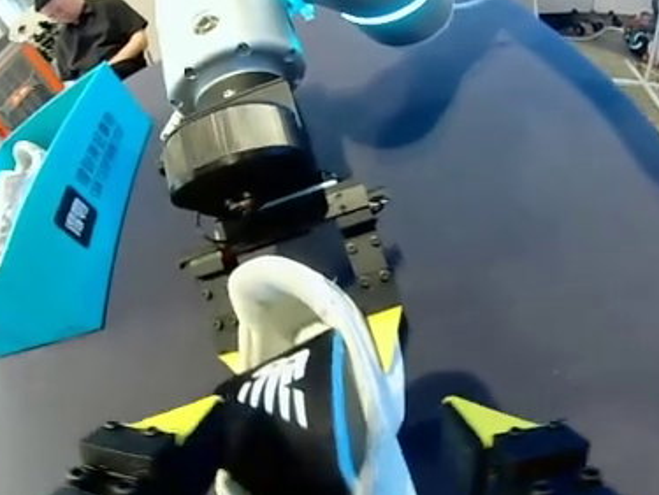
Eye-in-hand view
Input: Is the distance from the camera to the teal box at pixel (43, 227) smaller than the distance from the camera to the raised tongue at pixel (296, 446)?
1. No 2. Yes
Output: 1
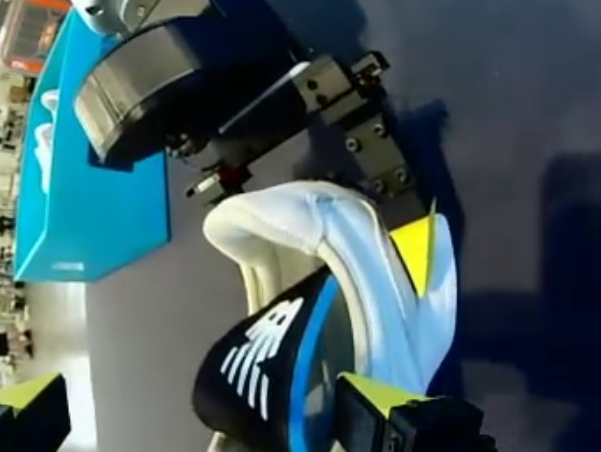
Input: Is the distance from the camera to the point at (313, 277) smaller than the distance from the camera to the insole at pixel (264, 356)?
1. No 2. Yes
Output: 1
